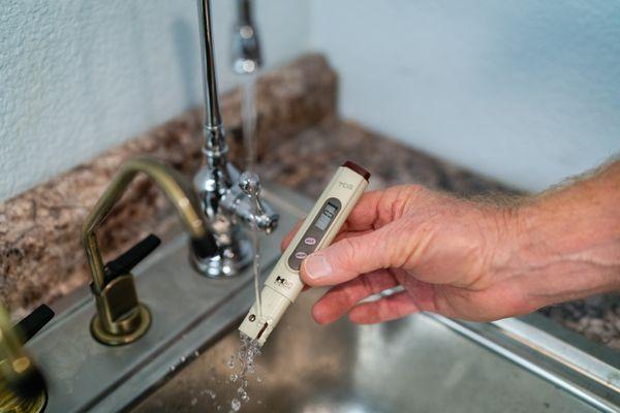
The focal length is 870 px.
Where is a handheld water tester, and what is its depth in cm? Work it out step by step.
Pixel: (303, 248)
Edges: (251, 337), (359, 167)
Apparent span = sqrt((359 - 251)**2 + (337 - 167)**2) = 201 px
Real span ~ 15.3 cm
Depth = focal length * real span / apparent span = 870 * 15.3 / 201 = 66.2 cm
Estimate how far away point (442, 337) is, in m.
0.745
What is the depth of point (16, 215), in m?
0.690
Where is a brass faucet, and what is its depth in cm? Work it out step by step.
Pixel: (117, 273)
Edges: (102, 341), (166, 165)
Apparent span = sqrt((166 - 102)**2 + (341 - 165)**2) = 187 px
Real span ~ 14.4 cm
Depth = focal length * real span / apparent span = 870 * 14.4 / 187 = 67.0 cm
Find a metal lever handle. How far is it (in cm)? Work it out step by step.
Pixel: (131, 257)
Edges: (105, 277), (157, 237)
Apparent span = sqrt((157 - 105)**2 + (277 - 237)**2) = 66 px
Real span ~ 5.0 cm
Depth = focal length * real span / apparent span = 870 * 5.0 / 66 = 65.9 cm
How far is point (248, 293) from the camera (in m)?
0.757
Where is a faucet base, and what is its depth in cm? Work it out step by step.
Pixel: (122, 337)
Edges: (93, 337), (150, 320)
Apparent span = sqrt((150 - 93)**2 + (337 - 320)**2) = 59 px
Real span ~ 4.8 cm
Depth = focal length * real span / apparent span = 870 * 4.8 / 59 = 70.8 cm
